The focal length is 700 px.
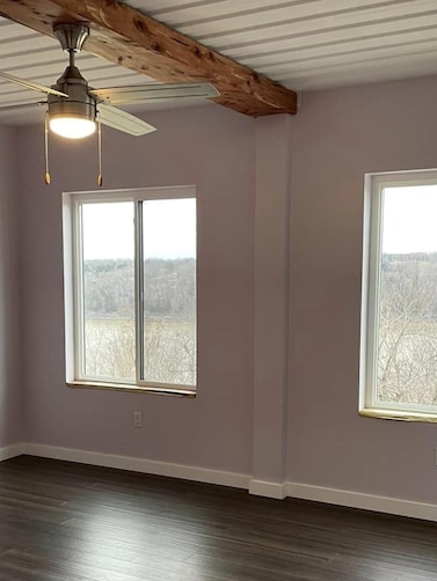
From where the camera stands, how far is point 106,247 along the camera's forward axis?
5.54m

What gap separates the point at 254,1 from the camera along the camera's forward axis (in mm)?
2988

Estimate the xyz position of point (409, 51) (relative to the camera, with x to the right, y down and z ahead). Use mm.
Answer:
(981, -1225, 3712)

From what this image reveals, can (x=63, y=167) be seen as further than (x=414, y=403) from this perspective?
Yes

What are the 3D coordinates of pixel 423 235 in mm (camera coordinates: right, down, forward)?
(1274, -337, 4413)

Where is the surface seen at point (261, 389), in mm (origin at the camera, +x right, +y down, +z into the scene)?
(289, 672, 4680)

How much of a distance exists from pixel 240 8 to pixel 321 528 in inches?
112

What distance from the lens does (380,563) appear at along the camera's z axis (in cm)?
360

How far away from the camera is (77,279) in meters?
5.68

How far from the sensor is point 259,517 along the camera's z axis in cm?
424

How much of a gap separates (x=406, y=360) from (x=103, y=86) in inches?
101

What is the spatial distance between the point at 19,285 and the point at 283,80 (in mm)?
2813

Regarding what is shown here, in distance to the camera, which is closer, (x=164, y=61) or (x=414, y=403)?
(x=164, y=61)

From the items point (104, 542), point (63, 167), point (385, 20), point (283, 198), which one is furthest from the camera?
point (63, 167)

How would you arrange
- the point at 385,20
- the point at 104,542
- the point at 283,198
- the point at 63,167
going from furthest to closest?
the point at 63,167 → the point at 283,198 → the point at 104,542 → the point at 385,20

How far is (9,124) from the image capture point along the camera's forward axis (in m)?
5.60

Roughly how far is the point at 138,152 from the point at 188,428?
6.77 ft

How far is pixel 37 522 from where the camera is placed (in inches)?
162

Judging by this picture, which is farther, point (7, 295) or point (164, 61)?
point (7, 295)

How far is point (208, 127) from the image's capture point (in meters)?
4.90

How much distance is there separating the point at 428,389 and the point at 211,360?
1.47 metres

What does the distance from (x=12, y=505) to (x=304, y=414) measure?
79.4 inches

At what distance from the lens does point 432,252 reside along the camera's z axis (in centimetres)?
438
